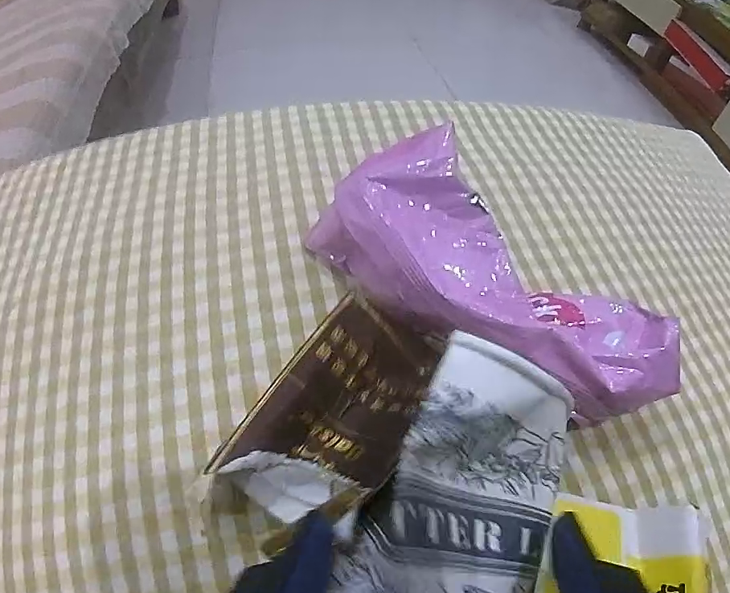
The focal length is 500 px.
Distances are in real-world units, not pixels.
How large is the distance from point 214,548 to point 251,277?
0.339ft

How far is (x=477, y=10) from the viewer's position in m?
1.65

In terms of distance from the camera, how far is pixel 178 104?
1083 millimetres

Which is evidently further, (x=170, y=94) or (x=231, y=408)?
(x=170, y=94)

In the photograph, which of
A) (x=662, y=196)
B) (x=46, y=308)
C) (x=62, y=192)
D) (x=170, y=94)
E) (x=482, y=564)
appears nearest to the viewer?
(x=482, y=564)

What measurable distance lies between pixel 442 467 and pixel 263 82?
123.1cm

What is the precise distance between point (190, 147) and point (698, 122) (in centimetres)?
153.5

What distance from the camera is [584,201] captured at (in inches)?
9.67

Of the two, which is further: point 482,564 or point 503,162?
point 503,162

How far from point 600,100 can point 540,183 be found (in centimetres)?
132.1

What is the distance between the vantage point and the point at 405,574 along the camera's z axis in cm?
9.7

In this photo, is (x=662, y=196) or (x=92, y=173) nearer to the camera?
(x=92, y=173)

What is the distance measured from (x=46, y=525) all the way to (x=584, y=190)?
29.1 cm

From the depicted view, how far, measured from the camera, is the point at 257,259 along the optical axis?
0.20 metres

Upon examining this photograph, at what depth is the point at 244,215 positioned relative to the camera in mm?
216

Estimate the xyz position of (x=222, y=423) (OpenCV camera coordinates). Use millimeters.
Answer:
(-48, 40, 157)

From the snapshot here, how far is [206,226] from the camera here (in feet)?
0.69

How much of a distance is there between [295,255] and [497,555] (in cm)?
14.1

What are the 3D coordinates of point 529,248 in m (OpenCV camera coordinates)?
(0.074, -0.024, 0.218)

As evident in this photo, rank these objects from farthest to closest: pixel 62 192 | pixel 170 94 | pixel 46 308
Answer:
pixel 170 94, pixel 62 192, pixel 46 308

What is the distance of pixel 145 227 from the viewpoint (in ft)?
0.69

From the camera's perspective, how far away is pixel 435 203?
16.6 centimetres

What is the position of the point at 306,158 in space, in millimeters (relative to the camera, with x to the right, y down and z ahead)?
(-30, -70, 243)
